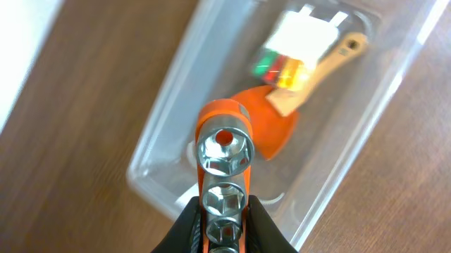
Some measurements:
Q1. What distance is the beige handle at pixel (x=285, y=99) from the robot's fingertips?
A1. 21.6 cm

Q2. In the photo, does the container at pixel (x=294, y=180) appear to the left of the hand? (Y/N)
A2. N

Q3. how much further forward from the gripper tips to the container at pixel (x=294, y=180)
A3. 17.2 cm

